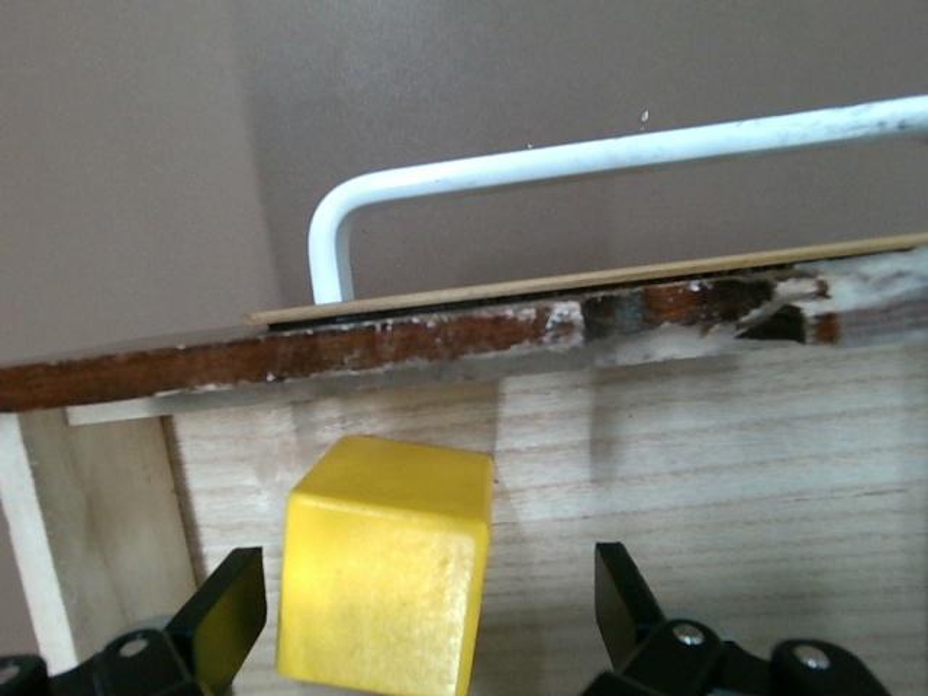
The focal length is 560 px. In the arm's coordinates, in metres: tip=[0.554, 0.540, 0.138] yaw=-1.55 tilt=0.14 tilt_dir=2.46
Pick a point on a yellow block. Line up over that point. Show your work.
Yellow block: at (387, 518)
Going straight down, the gripper lands at: (430, 554)
Error right in the picture ≈ -0.005 m
Error up in the picture ≈ 0.027 m
Picture right, in the arm's axes = (cos(yaw), sin(yaw)) = (cos(-1.55), sin(-1.55)) = (0.021, -1.000)
Picture up, in the arm's axes = (-sin(yaw), cos(yaw)) = (1.000, 0.021)
Move = error right × picture right + error up × picture up = -0.005 × (0.021, -1.000) + 0.027 × (1.000, 0.021) = (0.027, 0.006) m
New position = tip + move = (0.554, 0.540) + (0.027, 0.006) = (0.581, 0.546) m
Length of the move = √(0.027² + 0.006²) = 0.028 m
Lined up before moving (within 0.02 m)? 0.028 ≥ 0.02, so no
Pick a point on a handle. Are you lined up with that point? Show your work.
Handle: at (896, 116)
Going straight down, the gripper lands at: (430, 554)
Error right in the picture ≈ 0.108 m
Error up in the picture ≈ 0.117 m
Picture right, in the arm's axes = (cos(yaw), sin(yaw)) = (cos(-1.55), sin(-1.55)) = (0.021, -1.000)
Picture up, in the arm's axes = (-sin(yaw), cos(yaw)) = (1.000, 0.021)
Move = error right × picture right + error up × picture up = 0.108 × (0.021, -1.000) + 0.117 × (1.000, 0.021) = (0.119, -0.106) m
New position = tip + move = (0.554, 0.540) + (0.119, -0.106) = (0.673, 0.434) m
Length of the move = √(0.119² + (-0.106)²) = 0.159 m
Lined up (within 0.02 m)? 0.159 ≥ 0.02, so no
